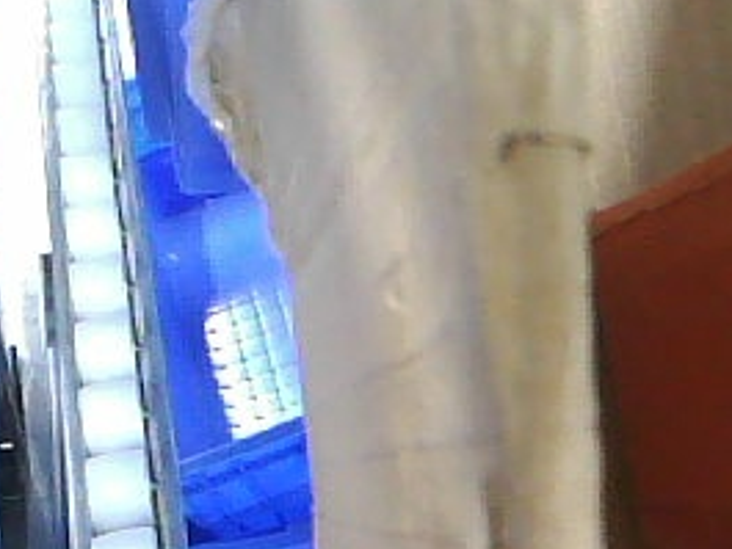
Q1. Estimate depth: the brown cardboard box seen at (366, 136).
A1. I'd say 128 millimetres.

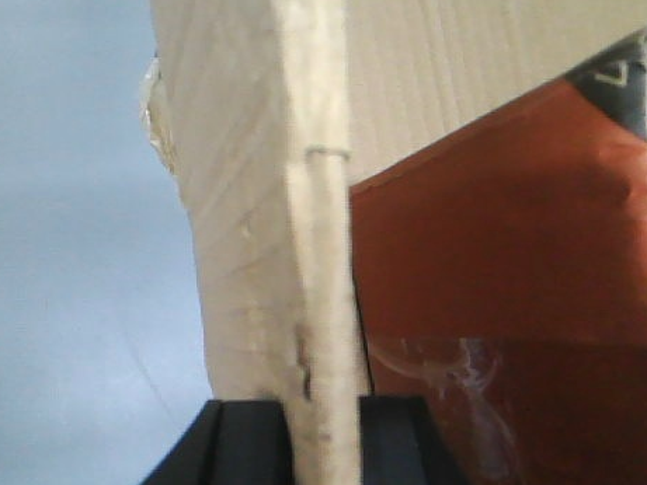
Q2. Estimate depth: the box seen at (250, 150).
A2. I'd say 106 millimetres.

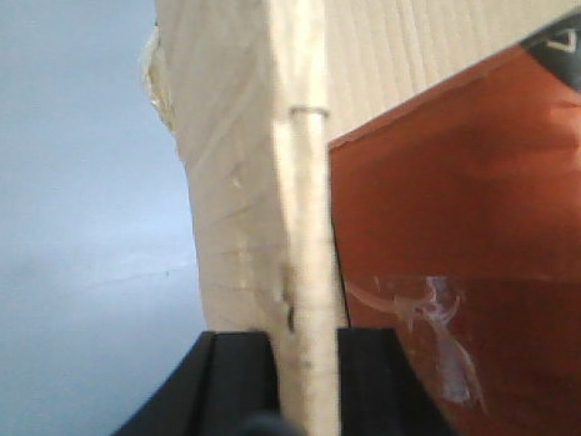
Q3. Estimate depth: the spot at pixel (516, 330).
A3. I'd say 172 millimetres.

